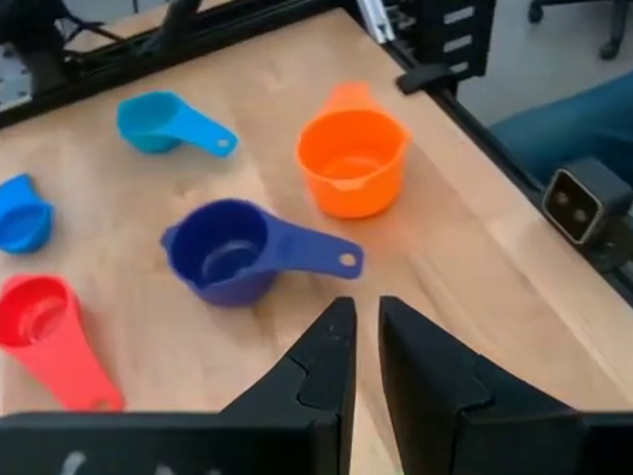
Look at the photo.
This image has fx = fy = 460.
In this image, which is closer: point (515, 58) or point (259, 300)? Return JSON.
Answer:
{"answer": "point (259, 300)"}
Which is nearer to us in this shot, point (253, 64) or point (188, 426)? Return JSON.
Answer:
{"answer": "point (188, 426)"}
Which has more distance from the camera: point (269, 91) or point (3, 221)? Return JSON.
Answer:
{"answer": "point (269, 91)"}
Depth estimate for point (426, 150), please. Measure in cm. Return JSON.
Answer:
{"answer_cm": 41.6}
